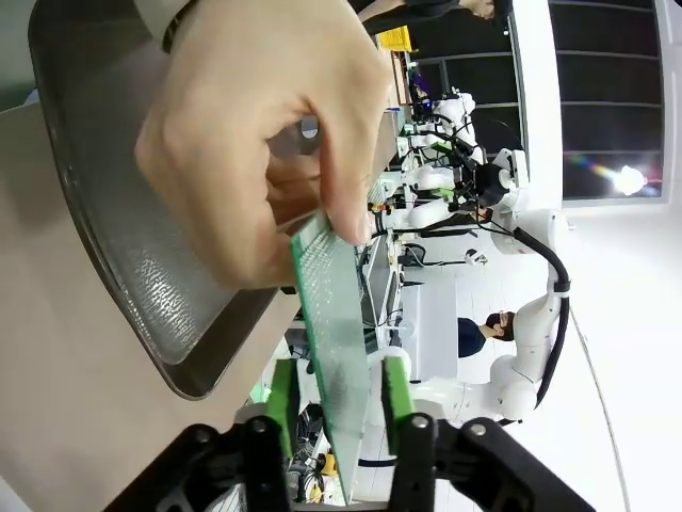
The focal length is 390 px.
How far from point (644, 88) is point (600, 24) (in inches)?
45.70

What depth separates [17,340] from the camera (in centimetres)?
28.2

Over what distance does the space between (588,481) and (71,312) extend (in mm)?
3566

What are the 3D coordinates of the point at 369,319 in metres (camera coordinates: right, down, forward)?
(0.156, 0.331, 2.177)

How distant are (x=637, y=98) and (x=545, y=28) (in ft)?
5.819

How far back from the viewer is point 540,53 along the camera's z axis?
14.609ft

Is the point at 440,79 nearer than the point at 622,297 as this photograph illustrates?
No

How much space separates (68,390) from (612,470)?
3659 mm

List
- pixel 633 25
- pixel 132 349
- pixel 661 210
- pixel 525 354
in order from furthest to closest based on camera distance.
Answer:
1. pixel 661 210
2. pixel 633 25
3. pixel 525 354
4. pixel 132 349

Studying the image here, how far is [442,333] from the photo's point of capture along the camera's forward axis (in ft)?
7.531

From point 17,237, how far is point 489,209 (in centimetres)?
79.4

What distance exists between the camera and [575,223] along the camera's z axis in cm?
497.7

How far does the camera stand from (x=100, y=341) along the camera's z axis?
0.394 m

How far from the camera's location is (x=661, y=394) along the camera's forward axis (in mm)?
2672

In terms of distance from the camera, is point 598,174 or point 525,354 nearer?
point 525,354

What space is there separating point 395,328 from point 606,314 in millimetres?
2998

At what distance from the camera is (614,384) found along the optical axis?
297.6cm

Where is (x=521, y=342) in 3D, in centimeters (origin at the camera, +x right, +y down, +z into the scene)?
(41.8, 18.9, 81.6)

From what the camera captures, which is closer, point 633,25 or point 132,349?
point 132,349

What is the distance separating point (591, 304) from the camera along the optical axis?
12.570 feet

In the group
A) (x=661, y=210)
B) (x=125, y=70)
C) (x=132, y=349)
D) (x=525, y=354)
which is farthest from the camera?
(x=661, y=210)

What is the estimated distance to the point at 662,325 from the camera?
10.608ft

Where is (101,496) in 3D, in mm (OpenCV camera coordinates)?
(-297, 291, 345)
